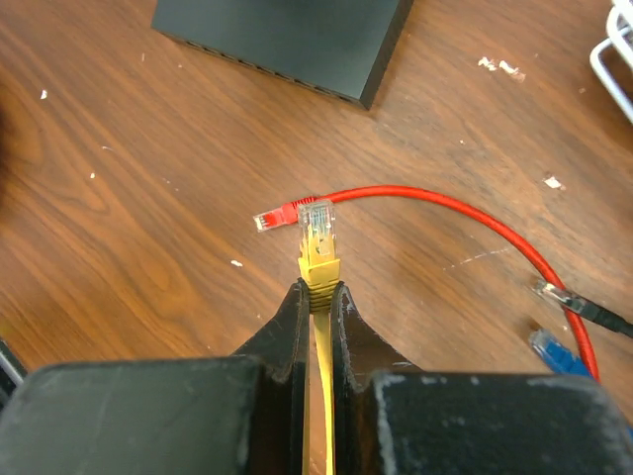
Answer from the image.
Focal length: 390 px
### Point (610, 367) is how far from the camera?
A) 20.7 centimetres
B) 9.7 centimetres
A

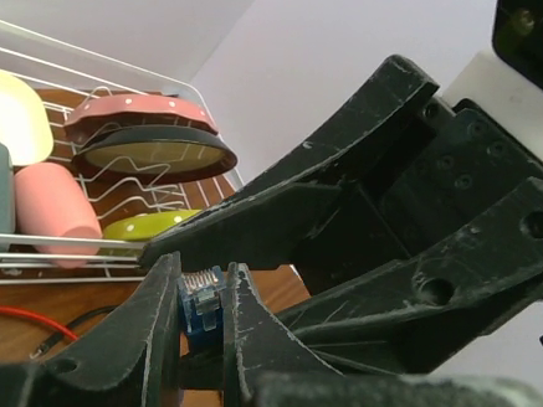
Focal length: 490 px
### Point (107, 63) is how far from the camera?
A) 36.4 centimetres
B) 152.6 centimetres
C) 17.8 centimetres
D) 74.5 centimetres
D

